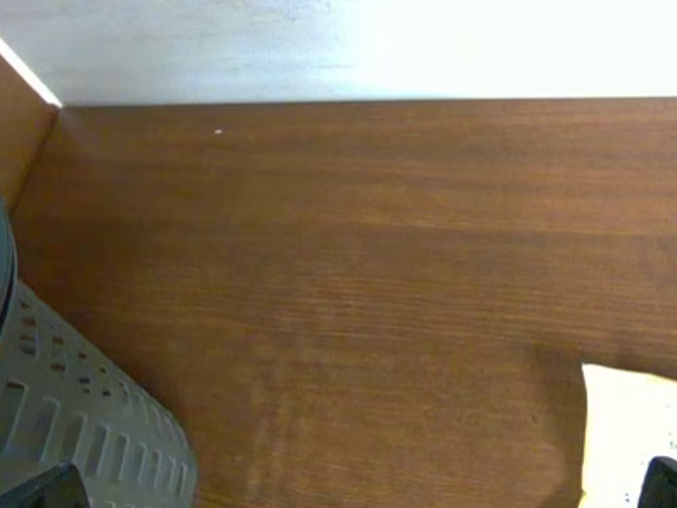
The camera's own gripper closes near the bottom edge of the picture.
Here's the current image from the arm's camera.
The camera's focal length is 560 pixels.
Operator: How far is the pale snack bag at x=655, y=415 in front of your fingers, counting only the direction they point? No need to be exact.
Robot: 21 cm
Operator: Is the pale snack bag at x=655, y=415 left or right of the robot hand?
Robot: Right
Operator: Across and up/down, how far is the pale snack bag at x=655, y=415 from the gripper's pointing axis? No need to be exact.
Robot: Right: 18 cm, down: 15 cm
